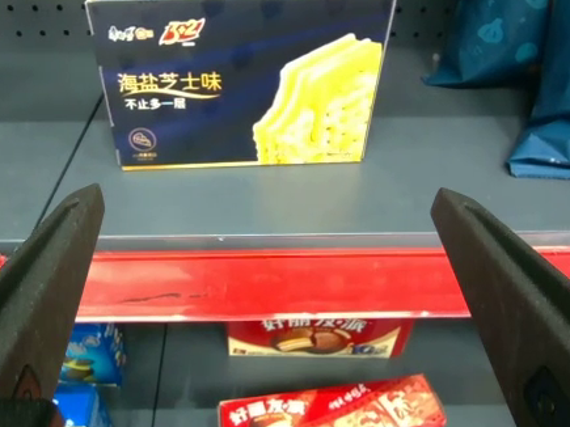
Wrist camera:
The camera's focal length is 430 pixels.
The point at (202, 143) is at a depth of 30.6 cm.
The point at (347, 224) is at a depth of 27.0 cm.
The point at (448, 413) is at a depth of 64.6 cm.
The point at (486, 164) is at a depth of 32.8 cm.
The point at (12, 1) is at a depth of 44.7 cm.
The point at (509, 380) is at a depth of 9.6 cm.
